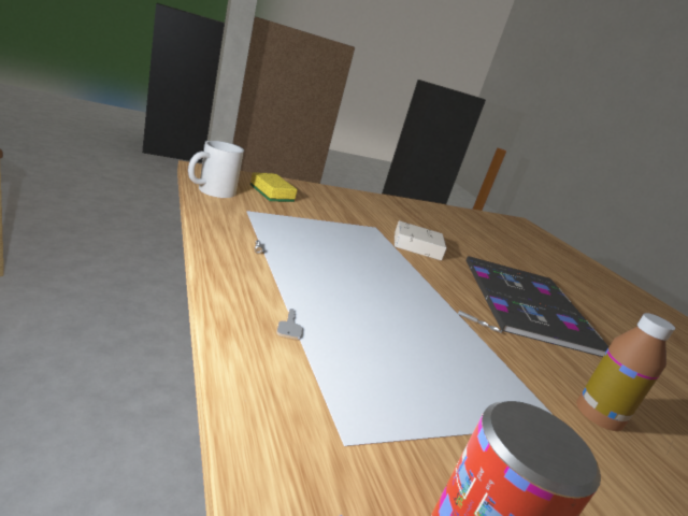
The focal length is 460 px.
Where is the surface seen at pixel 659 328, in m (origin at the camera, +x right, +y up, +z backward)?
(0.321, -0.072, -0.469)

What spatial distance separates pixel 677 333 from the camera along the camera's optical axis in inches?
32.78

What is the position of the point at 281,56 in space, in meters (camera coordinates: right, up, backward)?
(-0.310, 0.995, -2.274)

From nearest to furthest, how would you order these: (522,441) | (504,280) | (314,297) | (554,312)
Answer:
(522,441), (314,297), (554,312), (504,280)

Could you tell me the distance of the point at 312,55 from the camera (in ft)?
7.608

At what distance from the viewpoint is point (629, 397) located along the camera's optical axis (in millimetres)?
488

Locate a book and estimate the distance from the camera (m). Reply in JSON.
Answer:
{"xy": [534, 307], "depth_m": 0.733}

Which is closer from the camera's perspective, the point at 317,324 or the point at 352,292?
the point at 317,324

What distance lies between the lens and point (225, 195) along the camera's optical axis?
0.833m

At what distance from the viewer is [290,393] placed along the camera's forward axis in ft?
1.388

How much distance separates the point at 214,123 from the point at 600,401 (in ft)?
5.721

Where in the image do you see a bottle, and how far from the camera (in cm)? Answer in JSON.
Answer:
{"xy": [626, 373], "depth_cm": 48.4}

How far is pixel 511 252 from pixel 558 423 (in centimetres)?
74.9

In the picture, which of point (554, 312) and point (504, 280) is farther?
point (504, 280)

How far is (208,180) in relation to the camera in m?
0.818

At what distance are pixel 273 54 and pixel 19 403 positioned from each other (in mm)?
1808

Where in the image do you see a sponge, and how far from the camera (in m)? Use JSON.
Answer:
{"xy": [273, 187], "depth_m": 0.875}

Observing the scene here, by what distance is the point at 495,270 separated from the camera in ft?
2.765

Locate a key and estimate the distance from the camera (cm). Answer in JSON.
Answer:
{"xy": [289, 327], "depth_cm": 51.2}

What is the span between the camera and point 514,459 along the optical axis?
26.4 cm

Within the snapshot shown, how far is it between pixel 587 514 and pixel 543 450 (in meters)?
0.173
